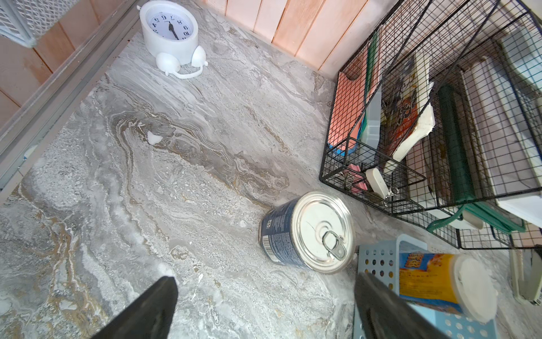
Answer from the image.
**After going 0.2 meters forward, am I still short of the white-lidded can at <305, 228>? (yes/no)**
no

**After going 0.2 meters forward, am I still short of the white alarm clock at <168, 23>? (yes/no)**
yes

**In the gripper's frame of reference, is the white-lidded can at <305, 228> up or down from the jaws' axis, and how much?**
You'd move 0.057 meters down.

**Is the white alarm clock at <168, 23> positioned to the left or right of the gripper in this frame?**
It's left for the white alarm clock at <168, 23>.

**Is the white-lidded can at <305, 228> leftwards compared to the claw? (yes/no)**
no

